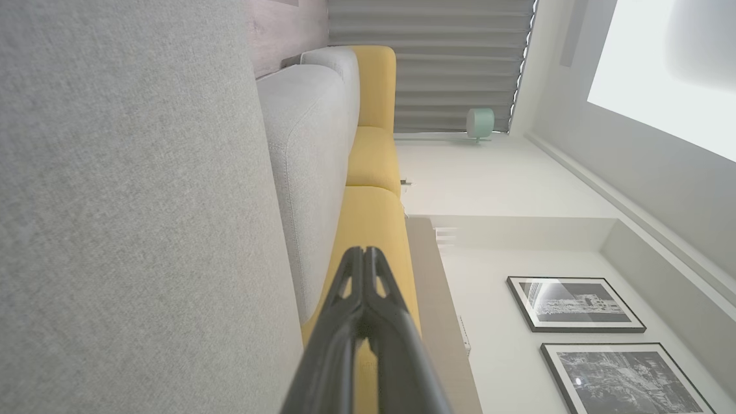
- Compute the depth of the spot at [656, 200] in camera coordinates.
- ~7.0 ft
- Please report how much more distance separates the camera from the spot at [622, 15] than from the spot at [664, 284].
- ~2.5 ft
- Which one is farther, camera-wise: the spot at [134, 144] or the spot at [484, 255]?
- The spot at [484, 255]
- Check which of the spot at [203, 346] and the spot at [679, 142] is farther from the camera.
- The spot at [679, 142]
